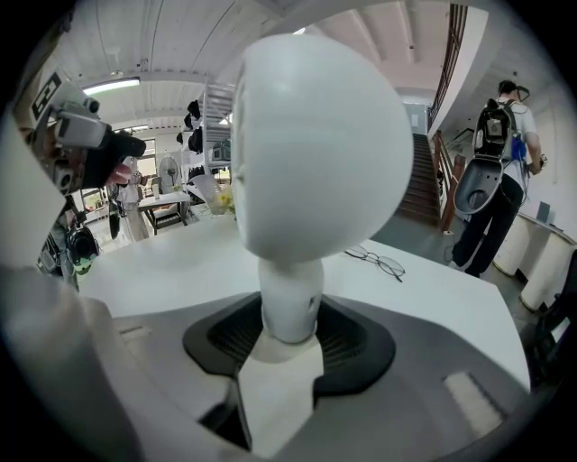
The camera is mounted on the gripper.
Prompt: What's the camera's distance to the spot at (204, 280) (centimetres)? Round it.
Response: About 19 cm

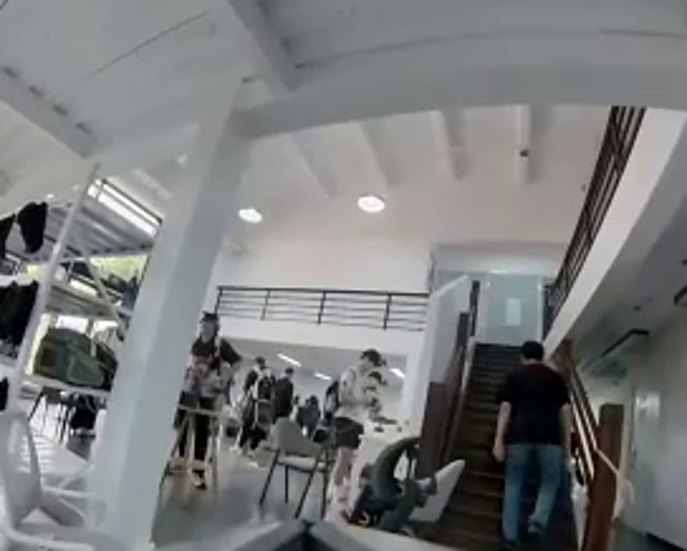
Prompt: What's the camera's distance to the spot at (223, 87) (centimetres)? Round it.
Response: About 218 cm

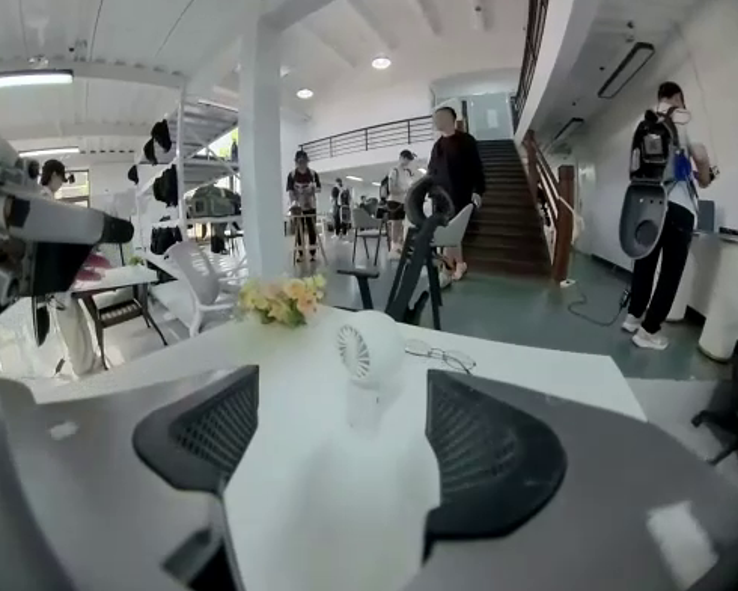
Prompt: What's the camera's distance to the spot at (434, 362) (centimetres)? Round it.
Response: About 38 cm

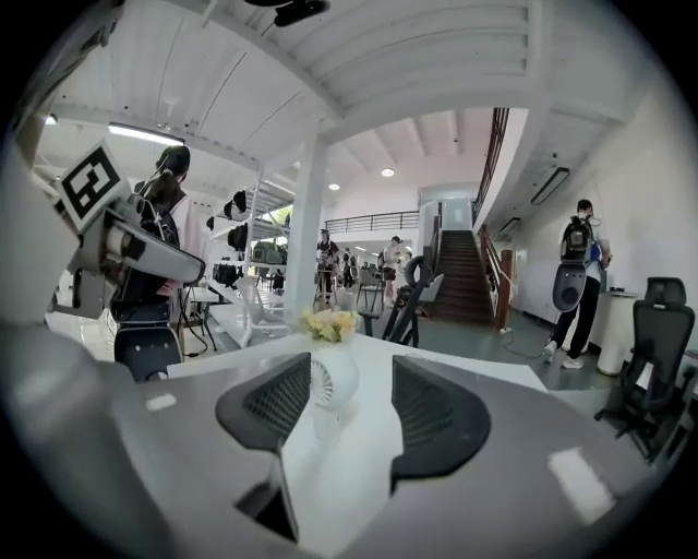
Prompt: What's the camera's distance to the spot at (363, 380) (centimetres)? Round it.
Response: About 35 cm

